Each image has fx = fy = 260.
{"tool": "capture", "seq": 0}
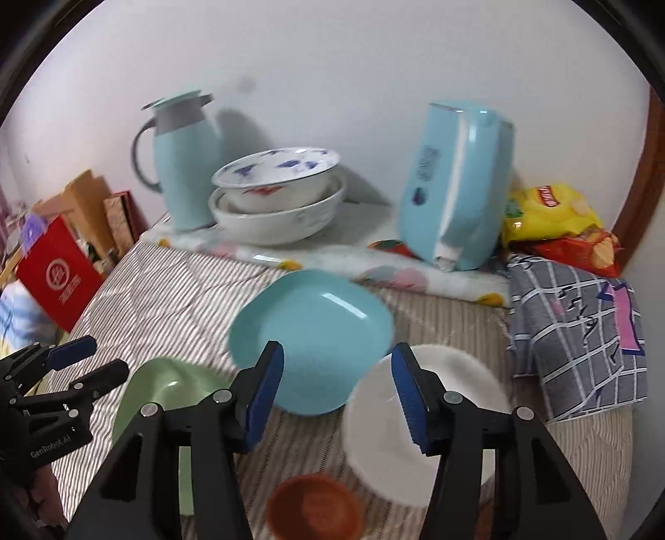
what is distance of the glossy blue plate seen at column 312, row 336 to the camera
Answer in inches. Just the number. 10.2
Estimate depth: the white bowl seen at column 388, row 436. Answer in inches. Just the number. 6.7
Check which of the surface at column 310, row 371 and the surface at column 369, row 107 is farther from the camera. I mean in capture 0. surface at column 369, row 107
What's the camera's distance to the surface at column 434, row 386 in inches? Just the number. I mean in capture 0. 3.3
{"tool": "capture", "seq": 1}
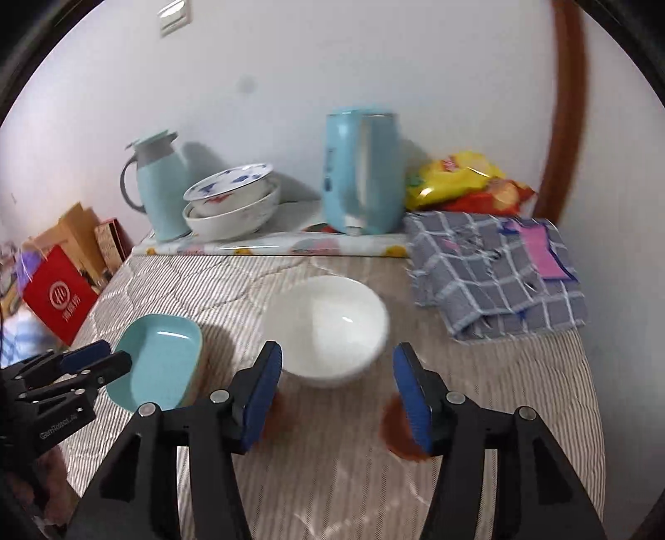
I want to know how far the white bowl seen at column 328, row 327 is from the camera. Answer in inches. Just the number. 11.4
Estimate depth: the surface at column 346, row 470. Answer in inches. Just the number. 7.5
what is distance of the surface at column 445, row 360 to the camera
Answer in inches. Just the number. 10.3
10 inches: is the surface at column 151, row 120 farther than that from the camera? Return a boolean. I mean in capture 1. true
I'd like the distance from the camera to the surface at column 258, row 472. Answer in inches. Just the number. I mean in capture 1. 7.5
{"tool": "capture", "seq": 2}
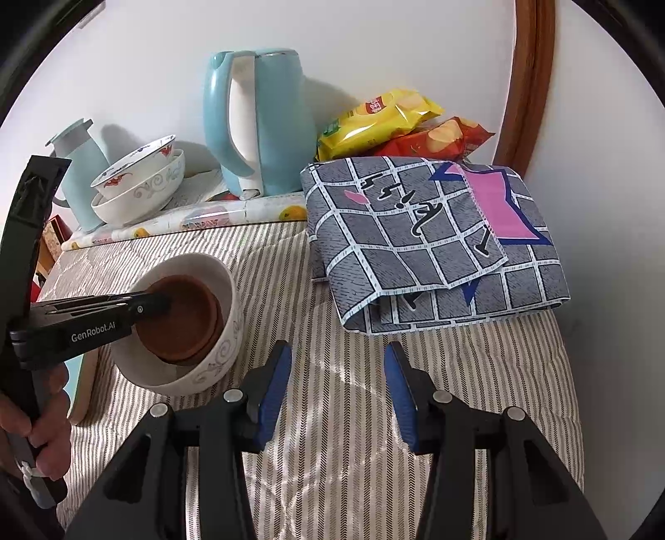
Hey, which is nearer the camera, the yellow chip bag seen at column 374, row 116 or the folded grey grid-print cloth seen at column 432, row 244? folded grey grid-print cloth
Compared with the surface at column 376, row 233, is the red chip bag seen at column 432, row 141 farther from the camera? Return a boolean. true
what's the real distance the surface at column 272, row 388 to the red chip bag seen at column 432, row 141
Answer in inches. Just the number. 11.4
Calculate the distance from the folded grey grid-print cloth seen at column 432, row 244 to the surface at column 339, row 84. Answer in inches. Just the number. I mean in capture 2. 12.5
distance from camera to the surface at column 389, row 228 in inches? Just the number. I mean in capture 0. 15.1
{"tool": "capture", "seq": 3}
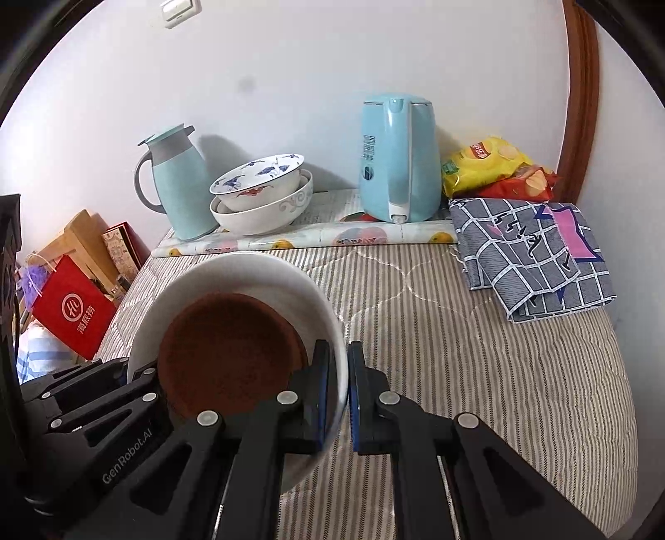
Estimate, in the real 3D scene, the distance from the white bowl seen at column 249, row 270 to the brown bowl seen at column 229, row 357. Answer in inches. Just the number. 1.9
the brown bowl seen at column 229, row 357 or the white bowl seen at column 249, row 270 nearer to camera brown bowl
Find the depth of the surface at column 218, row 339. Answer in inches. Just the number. 4.6
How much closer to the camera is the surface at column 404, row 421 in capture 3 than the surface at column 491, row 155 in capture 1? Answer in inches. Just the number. 13.9
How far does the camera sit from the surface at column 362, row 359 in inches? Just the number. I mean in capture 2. 7.8
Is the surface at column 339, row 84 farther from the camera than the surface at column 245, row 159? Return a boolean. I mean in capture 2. true
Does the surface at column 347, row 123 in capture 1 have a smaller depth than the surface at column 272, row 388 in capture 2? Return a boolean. false
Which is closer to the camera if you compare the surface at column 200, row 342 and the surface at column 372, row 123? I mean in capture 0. surface at column 200, row 342
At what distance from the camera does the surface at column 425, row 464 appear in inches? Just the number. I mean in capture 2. 5.7
